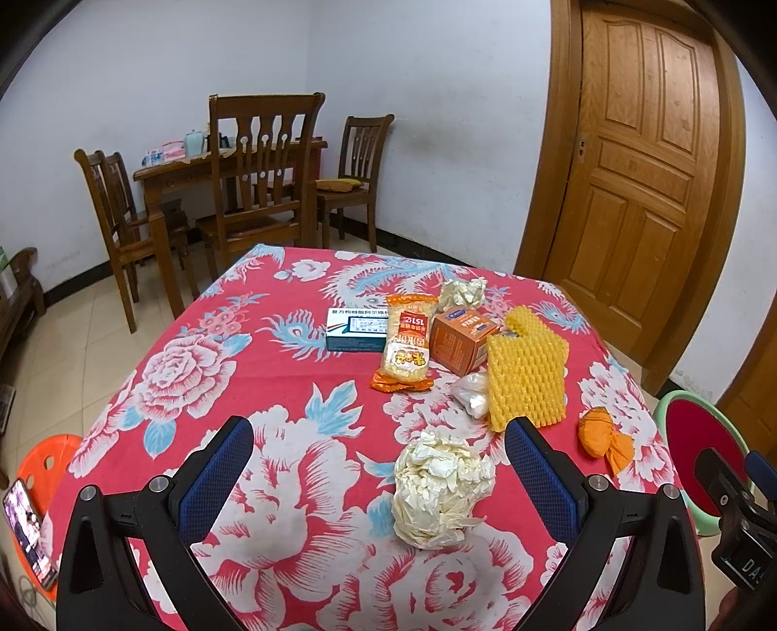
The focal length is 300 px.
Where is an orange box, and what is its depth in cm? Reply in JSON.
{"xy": [462, 342], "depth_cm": 25.6}
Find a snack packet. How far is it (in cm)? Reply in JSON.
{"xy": [406, 347], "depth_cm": 25.5}
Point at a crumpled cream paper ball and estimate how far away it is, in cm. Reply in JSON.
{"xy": [441, 490], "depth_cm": 14.2}
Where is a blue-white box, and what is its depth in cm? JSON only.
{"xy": [355, 330], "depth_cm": 28.7}
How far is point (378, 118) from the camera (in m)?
1.516
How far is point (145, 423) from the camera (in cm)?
18.9
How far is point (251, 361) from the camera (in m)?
0.266
